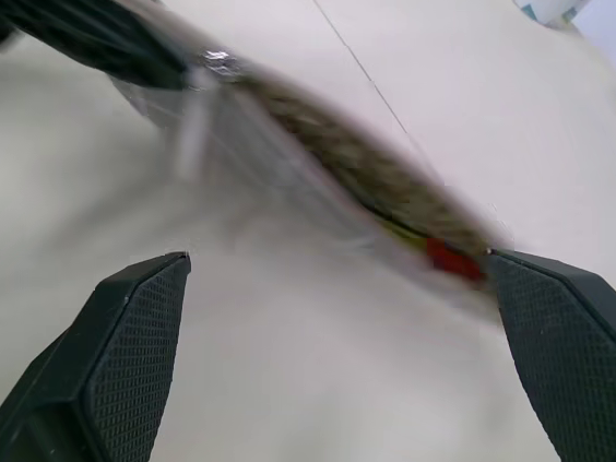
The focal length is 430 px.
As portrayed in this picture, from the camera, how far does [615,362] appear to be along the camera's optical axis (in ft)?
0.202

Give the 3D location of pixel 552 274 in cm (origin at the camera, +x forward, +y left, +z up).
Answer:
(7.9, -4.4, -0.8)

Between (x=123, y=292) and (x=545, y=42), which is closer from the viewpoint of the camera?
(x=123, y=292)

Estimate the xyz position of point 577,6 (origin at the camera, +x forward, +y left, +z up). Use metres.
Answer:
(0.498, -0.308, 0.258)

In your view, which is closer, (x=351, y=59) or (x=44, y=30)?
(x=44, y=30)

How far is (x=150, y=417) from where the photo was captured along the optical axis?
0.075 m

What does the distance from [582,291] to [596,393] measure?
17mm

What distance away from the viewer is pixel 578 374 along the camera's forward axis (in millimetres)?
69

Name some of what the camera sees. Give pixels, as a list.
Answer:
- highlighter [402, 231]
- red marker [452, 260]

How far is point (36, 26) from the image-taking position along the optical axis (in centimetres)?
13.4

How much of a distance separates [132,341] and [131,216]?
0.146 meters

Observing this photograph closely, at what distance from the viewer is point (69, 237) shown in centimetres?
18.9

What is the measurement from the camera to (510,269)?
93 mm

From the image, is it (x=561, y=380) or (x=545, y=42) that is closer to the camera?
(x=561, y=380)

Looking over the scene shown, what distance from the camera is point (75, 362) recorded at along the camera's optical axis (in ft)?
0.194

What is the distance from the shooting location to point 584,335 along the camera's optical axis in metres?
0.068

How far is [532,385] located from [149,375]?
0.072 metres
